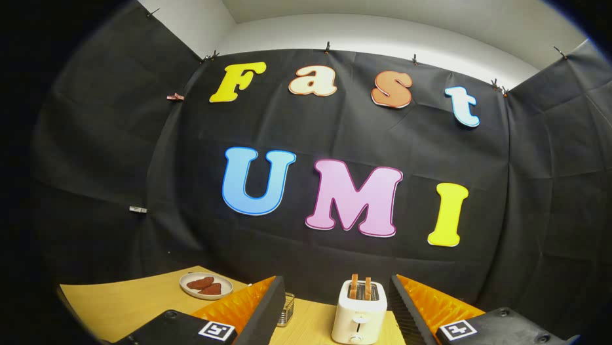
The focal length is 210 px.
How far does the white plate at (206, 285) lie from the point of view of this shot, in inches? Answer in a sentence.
Seen from the camera, the white plate at (206, 285) lies at a depth of 24.2 in.
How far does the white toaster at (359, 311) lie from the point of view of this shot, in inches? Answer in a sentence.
Seen from the camera, the white toaster at (359, 311) lies at a depth of 14.4 in.
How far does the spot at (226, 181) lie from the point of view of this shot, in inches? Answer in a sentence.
Seen from the camera, the spot at (226, 181) lies at a depth of 35.8 in.
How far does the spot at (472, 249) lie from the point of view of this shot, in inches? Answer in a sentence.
Seen from the camera, the spot at (472, 249) lies at a depth of 24.3 in.
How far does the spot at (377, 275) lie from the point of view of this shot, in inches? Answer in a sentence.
Seen from the camera, the spot at (377, 275) lies at a depth of 26.6 in.
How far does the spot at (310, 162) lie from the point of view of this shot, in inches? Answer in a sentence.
Seen from the camera, the spot at (310, 162) lies at a depth of 33.5 in.
